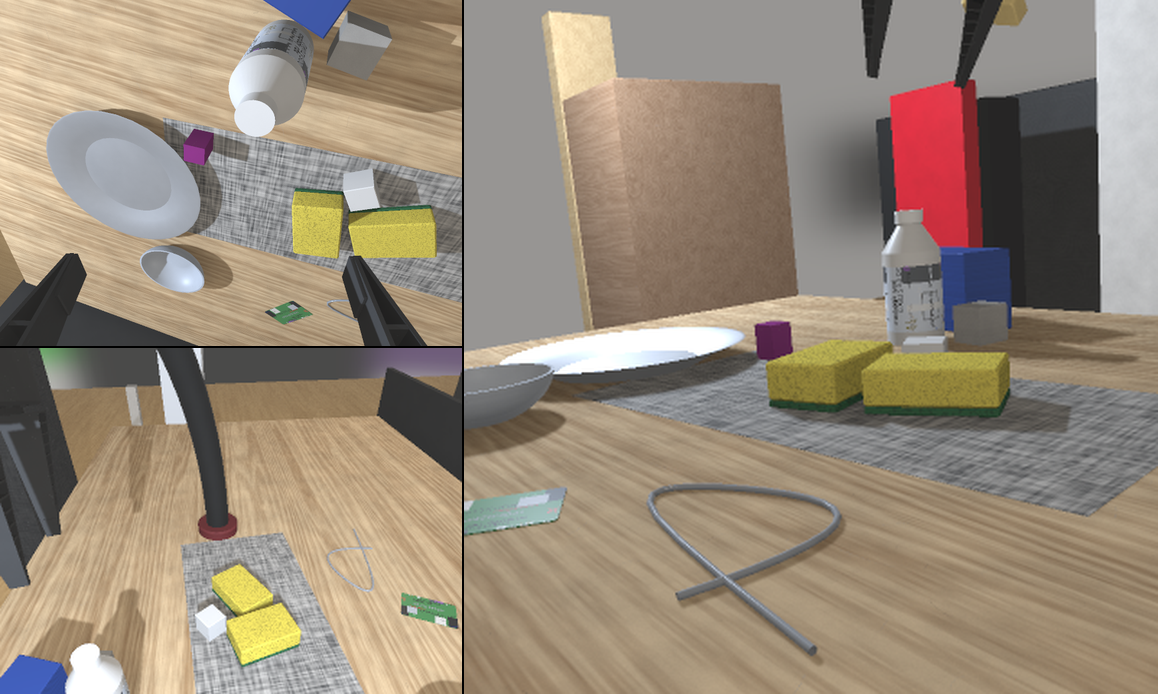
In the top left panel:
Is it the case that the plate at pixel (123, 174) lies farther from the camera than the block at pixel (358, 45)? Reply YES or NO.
YES
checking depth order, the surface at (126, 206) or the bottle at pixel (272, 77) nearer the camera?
the bottle at pixel (272, 77)
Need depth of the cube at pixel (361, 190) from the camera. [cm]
38.2 cm
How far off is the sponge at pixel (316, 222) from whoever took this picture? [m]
0.430 m
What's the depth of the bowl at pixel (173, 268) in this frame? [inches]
26.0 in
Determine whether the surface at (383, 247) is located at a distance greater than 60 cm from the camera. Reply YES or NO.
NO
